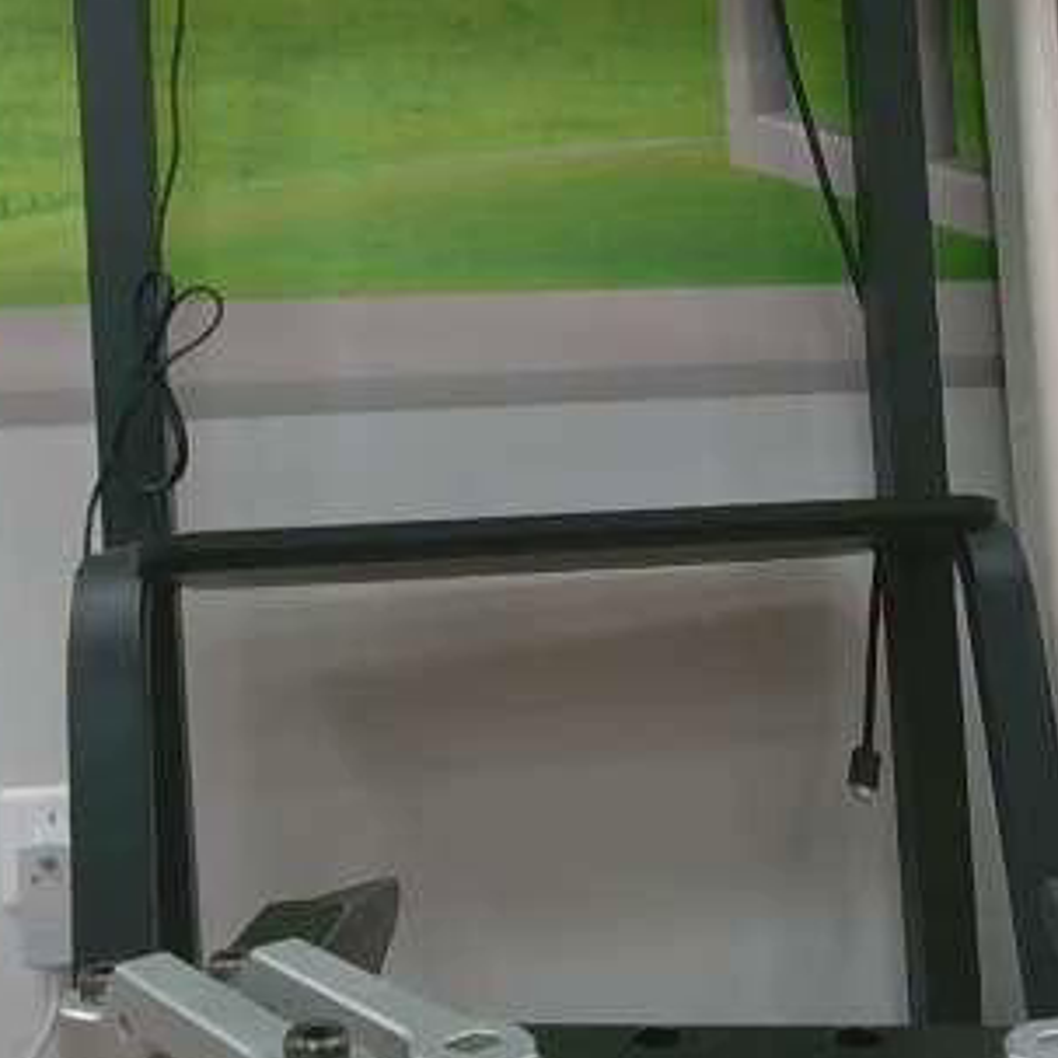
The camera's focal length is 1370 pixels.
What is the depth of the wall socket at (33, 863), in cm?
93.9
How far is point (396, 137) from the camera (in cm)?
100.3
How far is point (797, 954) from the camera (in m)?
1.048
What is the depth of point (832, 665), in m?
1.051
